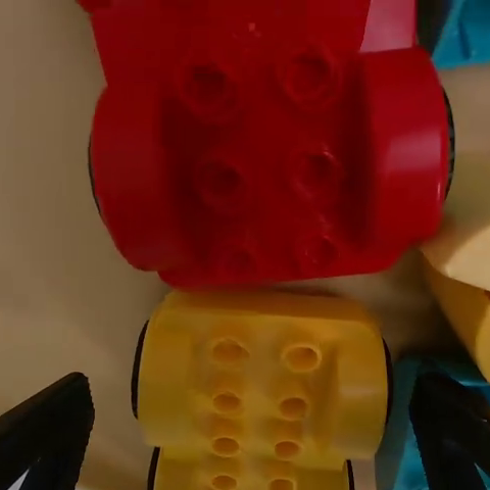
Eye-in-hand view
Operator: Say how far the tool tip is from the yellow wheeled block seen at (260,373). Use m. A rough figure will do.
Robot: 0.01 m
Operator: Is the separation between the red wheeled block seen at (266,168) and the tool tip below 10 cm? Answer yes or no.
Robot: Yes
